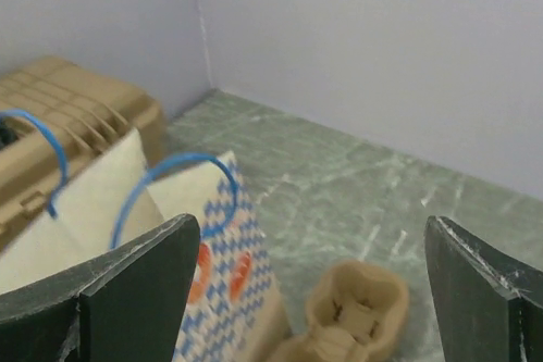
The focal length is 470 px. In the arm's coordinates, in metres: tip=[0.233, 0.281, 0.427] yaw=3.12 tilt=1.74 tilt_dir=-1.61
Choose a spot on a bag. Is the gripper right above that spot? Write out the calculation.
Bag: at (235, 325)
Spot straight below the gripper: below the image
Error right in the image ~ -0.097 m
Error up in the image ~ 0.131 m
Image right, in the arm's axes = (cos(yaw), sin(yaw)) = (cos(3.12), sin(3.12)) = (-1.000, 0.022)
Image up, in the arm's axes = (-sin(yaw), cos(yaw)) = (-0.022, -1.000)
Move = error right * image right + error up * image up = -0.097 * (-1.000, 0.022) + 0.131 * (-0.022, -1.000) = (0.094, -0.133) m
Goal = tip + move = (0.233, 0.281) + (0.094, -0.133) = (0.327, 0.148) m
Length of the move = sqrt(0.094**2 + (-0.133)**2) = 0.163 m
Lined up (within 0.02 m)? 0.163 >= 0.02, so no
